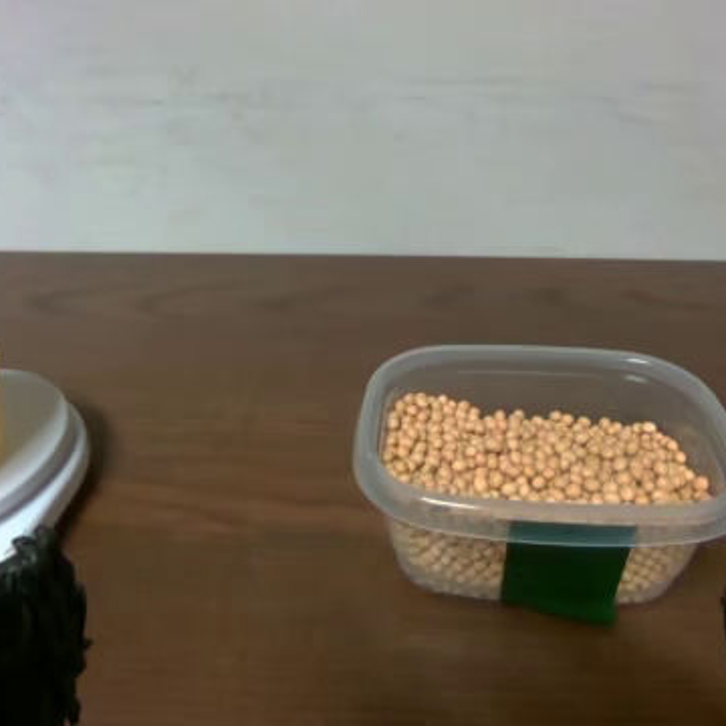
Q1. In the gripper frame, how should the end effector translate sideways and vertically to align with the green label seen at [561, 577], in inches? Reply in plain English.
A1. Aligning the claw with the green label seen at [561, 577] in gripper coordinates takes 2.7 in to the right and 4.7 in down.

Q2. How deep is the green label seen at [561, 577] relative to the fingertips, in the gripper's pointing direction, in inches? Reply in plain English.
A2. Along the tool axis, the green label seen at [561, 577] sits beyond the tool tip by 5.2 in.

